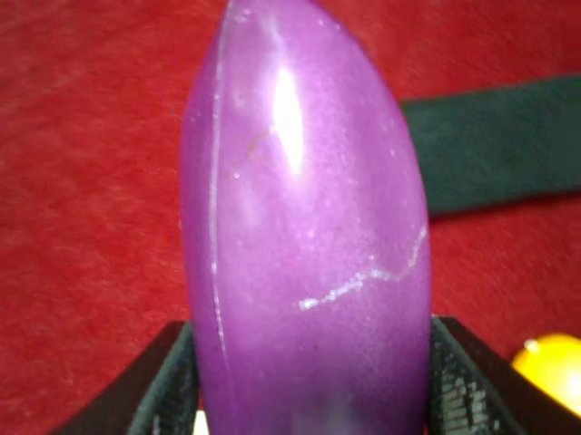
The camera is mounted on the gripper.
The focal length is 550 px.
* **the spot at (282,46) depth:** 9 cm
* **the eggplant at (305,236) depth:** 9 cm
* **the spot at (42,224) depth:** 29 cm
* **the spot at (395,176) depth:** 10 cm
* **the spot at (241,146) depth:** 9 cm
